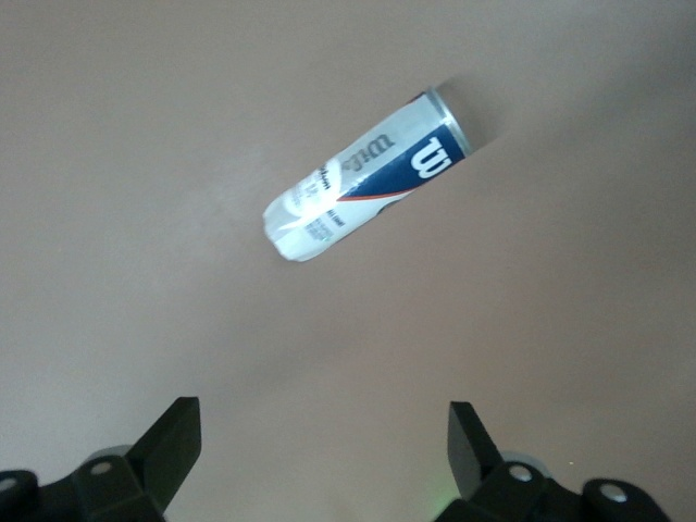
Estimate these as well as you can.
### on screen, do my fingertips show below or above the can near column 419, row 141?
below

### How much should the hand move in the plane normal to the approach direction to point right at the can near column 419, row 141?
2.8 inches right / 6.0 inches up

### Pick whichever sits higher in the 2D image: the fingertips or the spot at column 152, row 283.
the spot at column 152, row 283

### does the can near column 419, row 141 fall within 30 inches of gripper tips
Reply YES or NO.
YES

